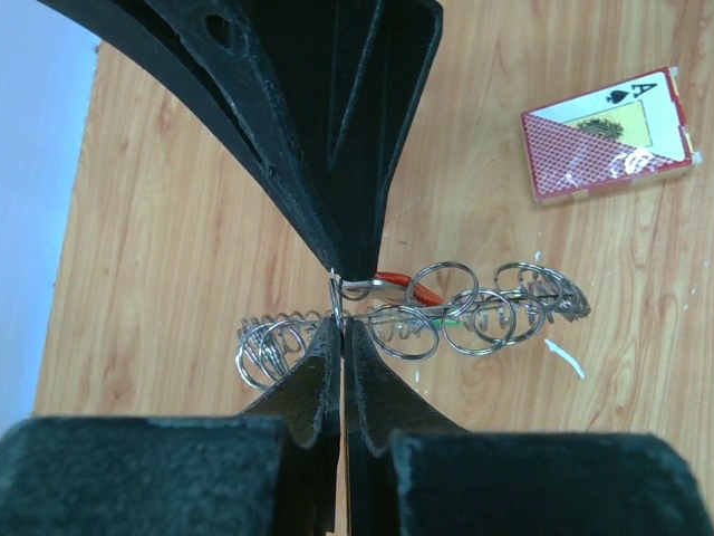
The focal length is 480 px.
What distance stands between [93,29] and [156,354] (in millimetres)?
448

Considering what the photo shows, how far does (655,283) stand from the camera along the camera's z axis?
0.31 meters

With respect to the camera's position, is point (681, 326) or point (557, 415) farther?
point (557, 415)

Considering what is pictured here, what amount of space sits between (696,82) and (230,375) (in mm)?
430

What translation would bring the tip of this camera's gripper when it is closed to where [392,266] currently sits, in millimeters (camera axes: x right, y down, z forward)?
(32, -20, 244)

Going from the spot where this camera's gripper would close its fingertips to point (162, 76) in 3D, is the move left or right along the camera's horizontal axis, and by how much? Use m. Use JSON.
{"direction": "left", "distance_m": 0.045}

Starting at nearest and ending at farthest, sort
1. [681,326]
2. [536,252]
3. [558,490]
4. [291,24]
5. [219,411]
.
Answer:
[558,490], [291,24], [681,326], [536,252], [219,411]

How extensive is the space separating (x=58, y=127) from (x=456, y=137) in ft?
1.71

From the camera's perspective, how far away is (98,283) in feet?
1.85

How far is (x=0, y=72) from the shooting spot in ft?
1.79

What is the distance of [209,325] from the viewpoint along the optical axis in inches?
18.72

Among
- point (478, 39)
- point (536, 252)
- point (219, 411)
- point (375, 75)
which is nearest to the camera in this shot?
point (375, 75)

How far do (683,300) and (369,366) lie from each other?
27.8 cm

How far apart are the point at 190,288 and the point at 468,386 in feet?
0.97

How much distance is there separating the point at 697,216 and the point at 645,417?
12.9cm

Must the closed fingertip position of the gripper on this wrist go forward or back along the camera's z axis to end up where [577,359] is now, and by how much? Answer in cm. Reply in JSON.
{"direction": "forward", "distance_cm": 17.4}

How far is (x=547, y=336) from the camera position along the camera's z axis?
1.091 feet

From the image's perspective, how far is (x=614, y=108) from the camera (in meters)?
0.31

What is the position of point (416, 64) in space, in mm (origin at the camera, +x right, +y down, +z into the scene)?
(17, -57, 136)

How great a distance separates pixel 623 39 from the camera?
0.33 meters

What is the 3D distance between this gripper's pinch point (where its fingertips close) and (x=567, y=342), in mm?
231

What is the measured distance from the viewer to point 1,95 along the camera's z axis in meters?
0.55

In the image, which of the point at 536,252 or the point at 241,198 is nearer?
the point at 536,252

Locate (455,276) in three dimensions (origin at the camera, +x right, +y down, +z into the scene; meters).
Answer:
(0.074, 0.006, 0.367)

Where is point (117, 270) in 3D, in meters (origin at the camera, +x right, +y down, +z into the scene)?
(-0.277, 0.003, 0.550)

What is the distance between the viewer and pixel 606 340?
31.6 cm

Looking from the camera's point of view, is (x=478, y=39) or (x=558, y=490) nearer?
(x=558, y=490)
